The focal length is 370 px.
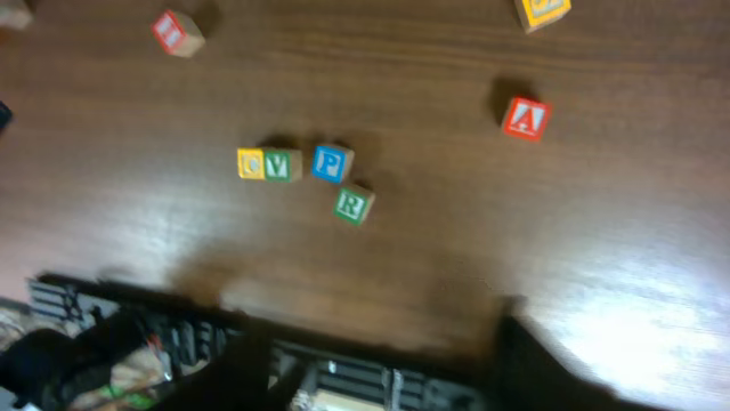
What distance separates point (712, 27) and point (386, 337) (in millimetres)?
407

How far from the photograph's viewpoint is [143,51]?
1.389 feet

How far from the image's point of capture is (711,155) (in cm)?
30.6

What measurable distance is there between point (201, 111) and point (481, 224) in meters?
0.33

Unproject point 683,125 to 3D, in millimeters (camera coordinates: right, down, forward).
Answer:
(268, -66, 305)

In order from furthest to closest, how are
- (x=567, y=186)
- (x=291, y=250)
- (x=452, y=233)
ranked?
(x=291, y=250) → (x=452, y=233) → (x=567, y=186)

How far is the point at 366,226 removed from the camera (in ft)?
1.32

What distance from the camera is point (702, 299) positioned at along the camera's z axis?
1.096 ft

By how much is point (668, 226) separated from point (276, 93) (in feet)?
1.30

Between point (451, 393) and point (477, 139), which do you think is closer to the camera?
point (477, 139)

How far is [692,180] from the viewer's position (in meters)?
0.31

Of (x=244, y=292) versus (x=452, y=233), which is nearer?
(x=452, y=233)

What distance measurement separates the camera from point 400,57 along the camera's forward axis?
0.35 metres

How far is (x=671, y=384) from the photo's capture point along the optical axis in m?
0.36

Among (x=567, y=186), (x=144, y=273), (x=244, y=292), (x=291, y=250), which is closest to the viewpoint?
(x=567, y=186)

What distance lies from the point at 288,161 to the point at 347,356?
9.39 inches

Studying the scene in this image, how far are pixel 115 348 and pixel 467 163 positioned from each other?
18.06 inches

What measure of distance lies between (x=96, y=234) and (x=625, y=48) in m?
0.65

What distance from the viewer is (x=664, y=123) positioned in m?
0.31

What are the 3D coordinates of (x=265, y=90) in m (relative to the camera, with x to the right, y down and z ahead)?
(-0.104, -0.122, 0.396)

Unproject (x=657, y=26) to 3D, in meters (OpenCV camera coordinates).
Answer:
(0.237, -0.142, 0.294)

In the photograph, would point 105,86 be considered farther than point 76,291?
No

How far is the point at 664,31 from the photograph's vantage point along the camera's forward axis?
29.4cm
